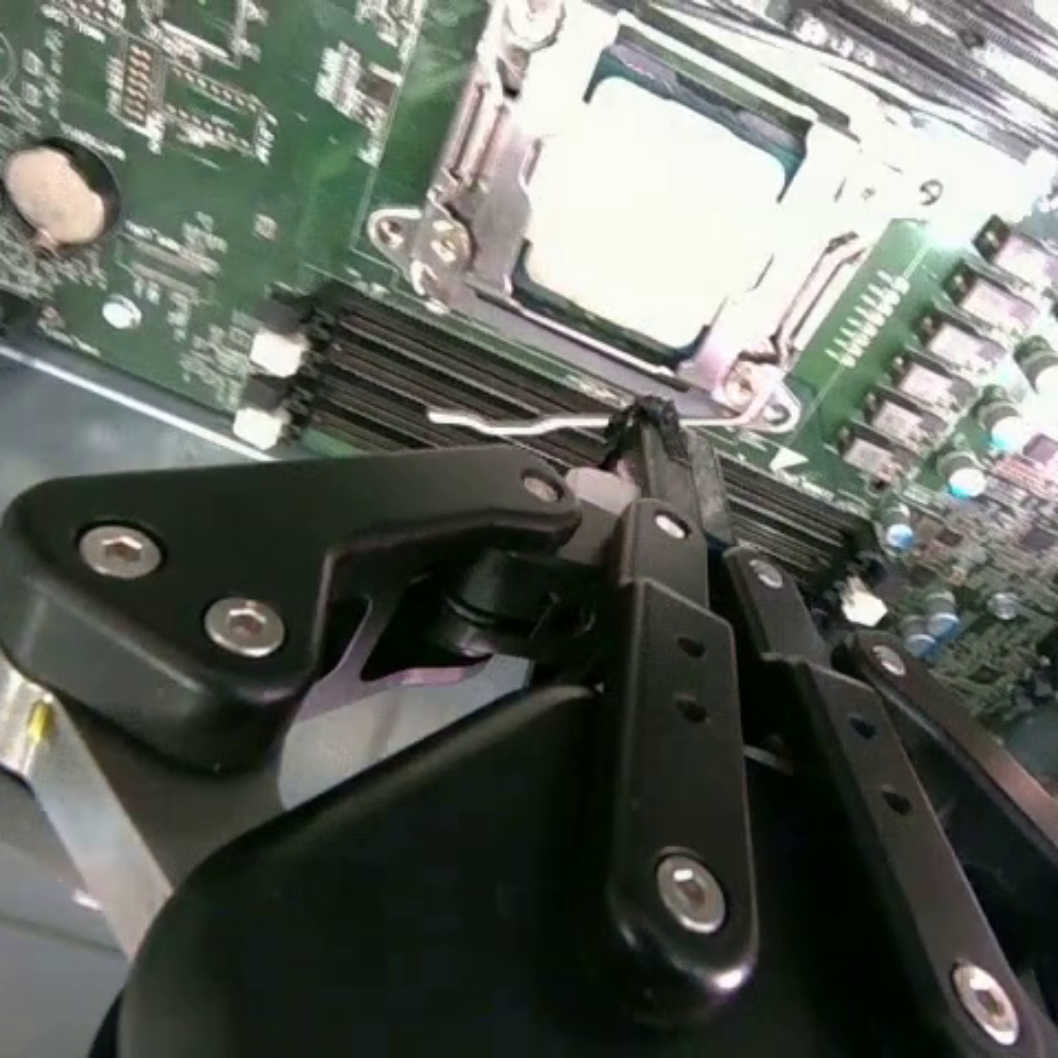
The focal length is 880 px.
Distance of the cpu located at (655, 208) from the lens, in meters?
About 0.170 meters
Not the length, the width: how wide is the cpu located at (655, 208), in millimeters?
About 49 millimeters
